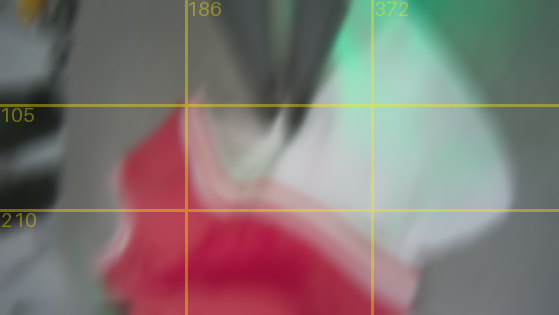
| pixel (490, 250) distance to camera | 4.0 inches. |
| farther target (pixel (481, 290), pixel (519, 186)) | Pixel (481, 290). |
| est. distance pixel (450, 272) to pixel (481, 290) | 0.9 inches. |
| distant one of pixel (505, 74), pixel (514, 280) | Pixel (514, 280). |
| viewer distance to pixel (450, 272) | 4.4 inches. |
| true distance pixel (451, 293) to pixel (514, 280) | 1.3 inches. |
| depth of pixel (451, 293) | 4.6 inches. |
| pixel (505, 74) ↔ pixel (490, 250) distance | 3.3 inches. |
